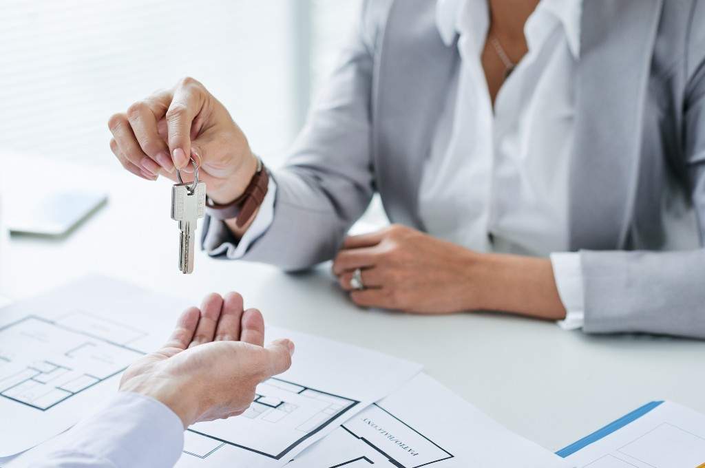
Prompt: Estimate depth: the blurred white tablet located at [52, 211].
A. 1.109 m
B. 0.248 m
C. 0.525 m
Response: A. 1.109 m

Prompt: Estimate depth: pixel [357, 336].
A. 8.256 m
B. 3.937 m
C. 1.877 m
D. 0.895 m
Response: D. 0.895 m

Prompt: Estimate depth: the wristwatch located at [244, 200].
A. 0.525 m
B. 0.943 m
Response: B. 0.943 m

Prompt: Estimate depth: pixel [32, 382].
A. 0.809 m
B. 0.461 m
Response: A. 0.809 m

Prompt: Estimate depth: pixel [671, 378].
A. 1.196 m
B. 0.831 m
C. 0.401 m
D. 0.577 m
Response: B. 0.831 m

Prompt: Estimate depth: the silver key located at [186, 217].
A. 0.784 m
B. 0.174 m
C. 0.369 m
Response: A. 0.784 m

